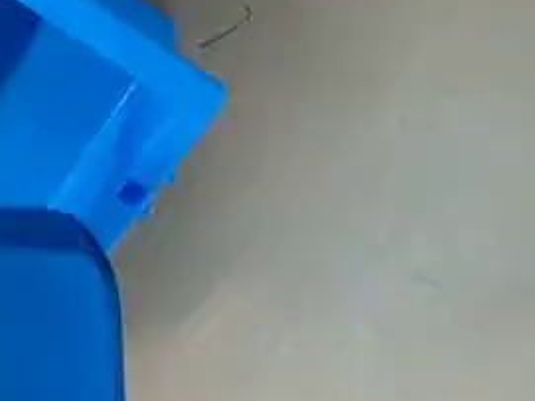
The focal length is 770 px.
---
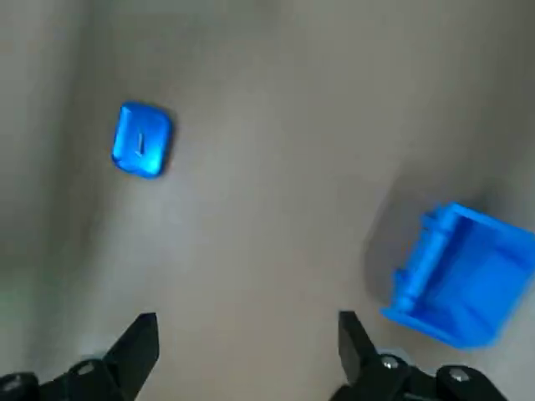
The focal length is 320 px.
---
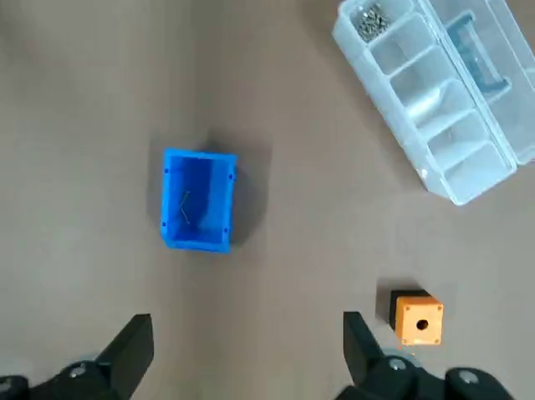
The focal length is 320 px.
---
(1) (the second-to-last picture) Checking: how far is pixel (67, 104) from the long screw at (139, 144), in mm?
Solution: It's about 163 mm.
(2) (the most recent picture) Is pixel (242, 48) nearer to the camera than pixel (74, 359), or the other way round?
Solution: Closer: pixel (242, 48)
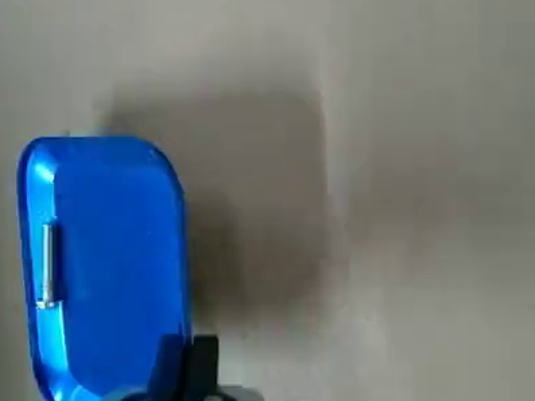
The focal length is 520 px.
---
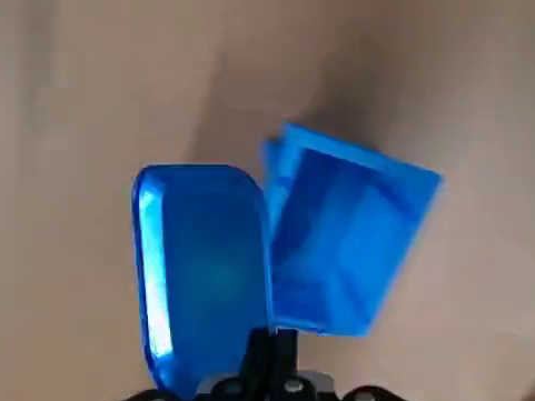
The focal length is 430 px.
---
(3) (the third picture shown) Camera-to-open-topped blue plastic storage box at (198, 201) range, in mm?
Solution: Roughly 603 mm from the viewpoint.
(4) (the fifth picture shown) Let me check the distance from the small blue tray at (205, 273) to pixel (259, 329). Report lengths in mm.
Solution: 28 mm or so.
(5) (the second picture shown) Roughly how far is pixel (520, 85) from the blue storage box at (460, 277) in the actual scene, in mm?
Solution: Around 258 mm.
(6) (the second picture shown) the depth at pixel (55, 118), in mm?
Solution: Roughly 545 mm from the viewpoint.
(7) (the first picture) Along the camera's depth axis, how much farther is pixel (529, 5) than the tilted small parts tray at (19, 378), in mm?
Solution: By about 110 mm.
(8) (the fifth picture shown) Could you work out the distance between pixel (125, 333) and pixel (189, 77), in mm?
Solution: About 240 mm, straight-line.
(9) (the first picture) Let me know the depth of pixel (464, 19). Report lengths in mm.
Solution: 257 mm or so.
